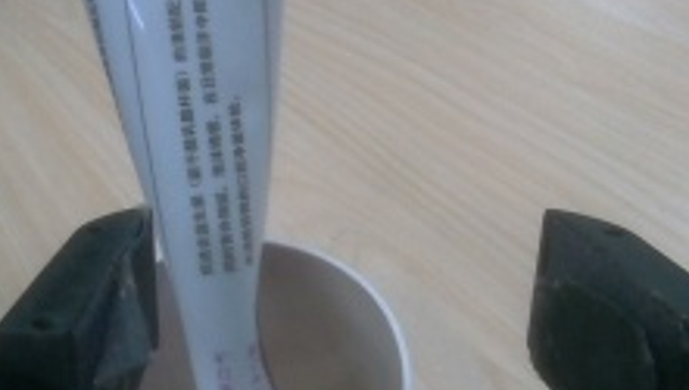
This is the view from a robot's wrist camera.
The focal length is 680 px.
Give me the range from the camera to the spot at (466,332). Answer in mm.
Approximately 254 millimetres
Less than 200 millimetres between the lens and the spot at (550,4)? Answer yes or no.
No
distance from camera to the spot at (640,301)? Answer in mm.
Approximately 78 millimetres
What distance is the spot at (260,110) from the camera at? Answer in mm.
Approximately 122 millimetres
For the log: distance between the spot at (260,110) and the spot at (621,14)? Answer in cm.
Approximately 34.1 centimetres
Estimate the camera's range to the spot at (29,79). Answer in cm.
Approximately 39.2 centimetres
